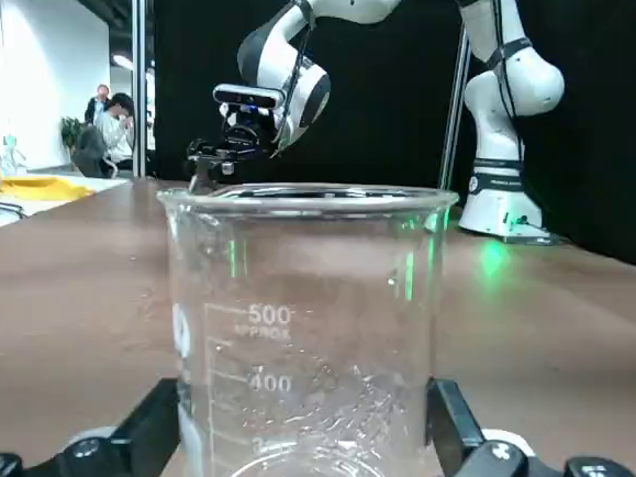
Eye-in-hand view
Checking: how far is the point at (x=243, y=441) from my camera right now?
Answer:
125 mm
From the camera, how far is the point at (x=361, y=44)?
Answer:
1572 mm
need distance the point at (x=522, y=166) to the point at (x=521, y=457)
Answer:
1022 mm
